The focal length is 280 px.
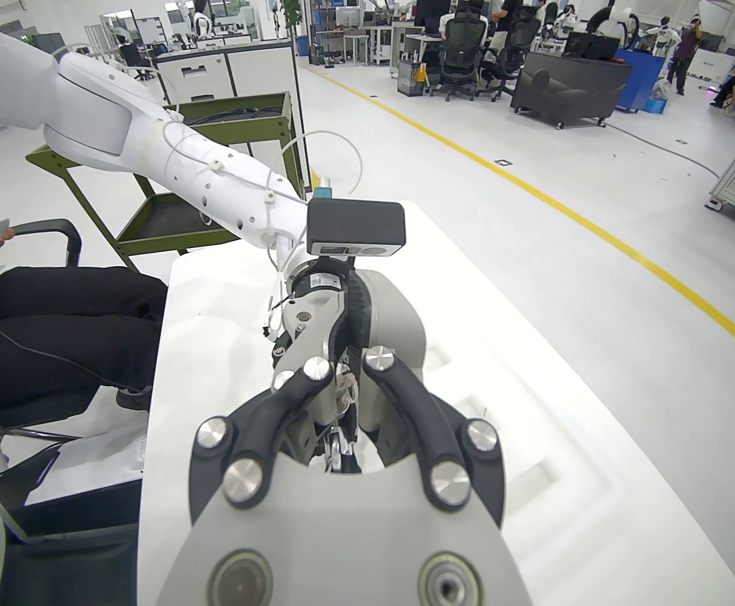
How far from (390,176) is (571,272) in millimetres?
1398

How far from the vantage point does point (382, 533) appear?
5.0 centimetres

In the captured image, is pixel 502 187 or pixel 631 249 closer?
pixel 631 249

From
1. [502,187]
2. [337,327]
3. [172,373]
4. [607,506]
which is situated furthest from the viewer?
[502,187]

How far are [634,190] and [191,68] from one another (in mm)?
3070

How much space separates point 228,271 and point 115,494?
19.89 inches

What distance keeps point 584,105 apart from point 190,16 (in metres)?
5.668

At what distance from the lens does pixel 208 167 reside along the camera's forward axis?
0.282 m

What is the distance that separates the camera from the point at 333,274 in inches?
9.98

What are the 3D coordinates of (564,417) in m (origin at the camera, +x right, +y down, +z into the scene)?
(0.247, 0.148, 0.310)

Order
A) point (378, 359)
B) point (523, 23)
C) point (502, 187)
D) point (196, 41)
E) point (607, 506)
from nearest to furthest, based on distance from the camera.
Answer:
1. point (378, 359)
2. point (607, 506)
3. point (502, 187)
4. point (523, 23)
5. point (196, 41)

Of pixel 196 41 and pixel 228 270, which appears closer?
pixel 228 270

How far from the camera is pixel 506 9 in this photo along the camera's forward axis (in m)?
2.978

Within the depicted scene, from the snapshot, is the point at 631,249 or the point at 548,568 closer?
the point at 548,568

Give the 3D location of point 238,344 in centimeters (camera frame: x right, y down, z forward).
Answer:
(-19.6, 8.5, 45.2)

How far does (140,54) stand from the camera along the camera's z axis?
4220mm

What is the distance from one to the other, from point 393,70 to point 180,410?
5721 millimetres

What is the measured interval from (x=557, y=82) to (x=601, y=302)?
2723 millimetres

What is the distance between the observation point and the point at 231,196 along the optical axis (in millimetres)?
285

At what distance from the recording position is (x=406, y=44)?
365.1 cm

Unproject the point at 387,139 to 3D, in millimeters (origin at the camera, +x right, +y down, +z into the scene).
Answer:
(298, -1488, 2611)

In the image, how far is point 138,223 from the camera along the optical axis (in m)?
0.968

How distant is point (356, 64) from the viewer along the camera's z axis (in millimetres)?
5279
